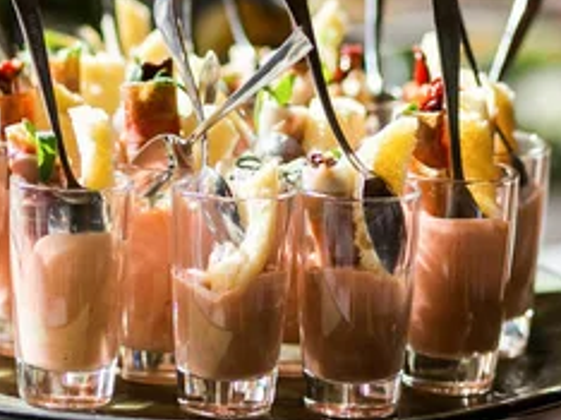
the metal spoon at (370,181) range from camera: 92.5 centimeters
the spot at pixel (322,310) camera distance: 92.6 centimeters
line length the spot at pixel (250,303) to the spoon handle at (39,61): 10.6 centimeters
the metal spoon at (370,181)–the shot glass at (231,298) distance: 6.1 centimeters
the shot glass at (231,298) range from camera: 91.3 centimeters
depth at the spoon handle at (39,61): 91.4 centimeters
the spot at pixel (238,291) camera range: 91.3 centimeters
